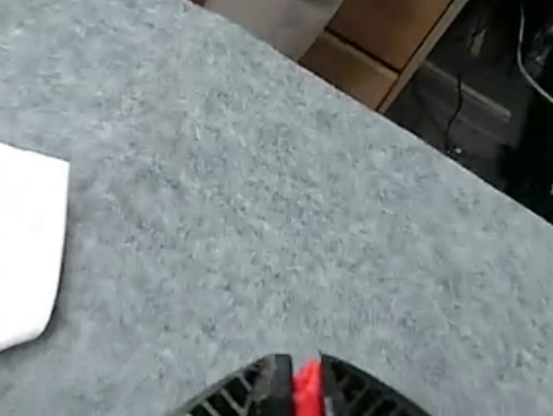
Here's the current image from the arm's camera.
[INFO] range to the surface at x=361, y=221: 34.0 cm.
[INFO] the surface at x=515, y=412 distance from viewpoint: 30.7 cm.
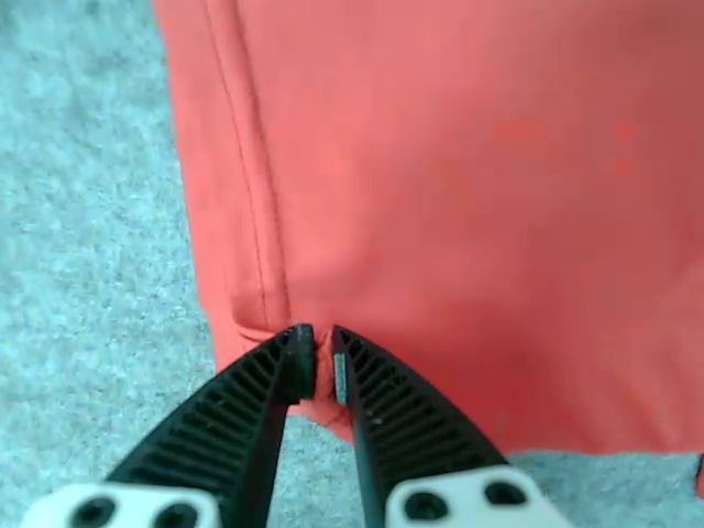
[INFO] range to the surface at x=534, y=399: 17.4 cm.
[INFO] the surface at x=384, y=279 distance from viewpoint: 16.0 cm.
